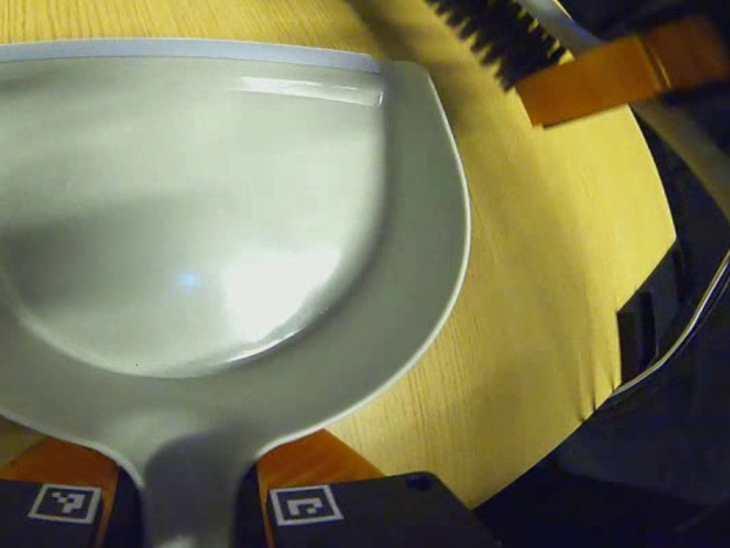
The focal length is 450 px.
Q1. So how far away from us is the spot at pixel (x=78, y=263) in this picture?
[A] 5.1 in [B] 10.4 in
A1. A

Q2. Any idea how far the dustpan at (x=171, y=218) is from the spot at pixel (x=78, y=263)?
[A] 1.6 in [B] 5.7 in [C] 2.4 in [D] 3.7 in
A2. A

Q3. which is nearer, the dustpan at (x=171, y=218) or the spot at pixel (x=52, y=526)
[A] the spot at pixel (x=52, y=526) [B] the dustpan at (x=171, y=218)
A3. A

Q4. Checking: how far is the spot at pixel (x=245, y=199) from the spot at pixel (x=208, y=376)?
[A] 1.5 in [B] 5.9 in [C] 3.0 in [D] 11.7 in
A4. C

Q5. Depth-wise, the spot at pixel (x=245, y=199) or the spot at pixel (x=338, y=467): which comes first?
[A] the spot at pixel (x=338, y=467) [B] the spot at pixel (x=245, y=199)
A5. A

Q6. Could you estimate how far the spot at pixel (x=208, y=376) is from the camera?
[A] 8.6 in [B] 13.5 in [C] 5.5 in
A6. C

